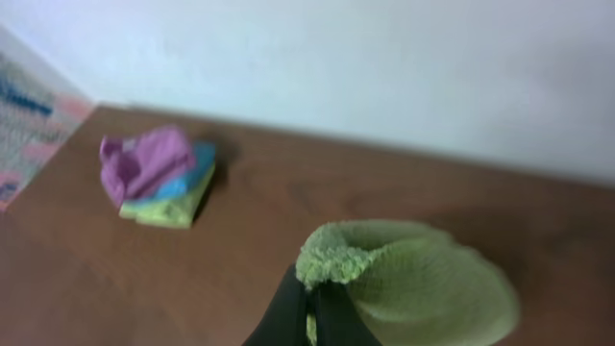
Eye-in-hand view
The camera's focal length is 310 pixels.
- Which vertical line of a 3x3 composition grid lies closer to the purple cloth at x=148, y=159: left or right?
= left
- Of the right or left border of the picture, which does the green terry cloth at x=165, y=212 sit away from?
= right
